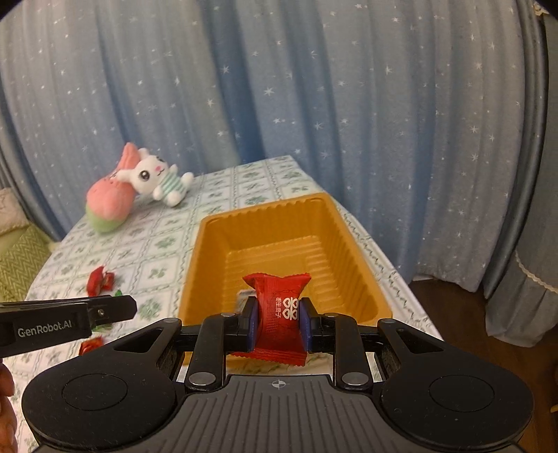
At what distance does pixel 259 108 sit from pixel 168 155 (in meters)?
0.375

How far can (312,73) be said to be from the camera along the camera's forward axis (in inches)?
27.84

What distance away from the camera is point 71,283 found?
45.0 centimetres

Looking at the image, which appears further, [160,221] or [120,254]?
[160,221]

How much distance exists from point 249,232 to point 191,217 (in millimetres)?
200

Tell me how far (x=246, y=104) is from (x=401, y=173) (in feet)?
1.873

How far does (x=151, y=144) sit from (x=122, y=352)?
96.2cm

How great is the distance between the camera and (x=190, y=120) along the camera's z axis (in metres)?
0.803

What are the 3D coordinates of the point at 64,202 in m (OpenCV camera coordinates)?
(-1.157, -0.209, 1.055)

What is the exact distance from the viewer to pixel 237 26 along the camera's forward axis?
618mm

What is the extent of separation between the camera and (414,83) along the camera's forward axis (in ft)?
2.025

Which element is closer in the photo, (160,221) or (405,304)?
(405,304)

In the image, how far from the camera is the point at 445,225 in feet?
3.318

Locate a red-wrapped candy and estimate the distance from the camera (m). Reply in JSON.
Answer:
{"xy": [279, 313], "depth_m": 0.127}

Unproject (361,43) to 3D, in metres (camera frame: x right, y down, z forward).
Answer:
(0.252, -0.600, 0.591)

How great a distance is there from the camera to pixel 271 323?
0.125m

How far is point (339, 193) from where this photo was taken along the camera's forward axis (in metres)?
0.953

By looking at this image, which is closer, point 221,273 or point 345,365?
point 345,365
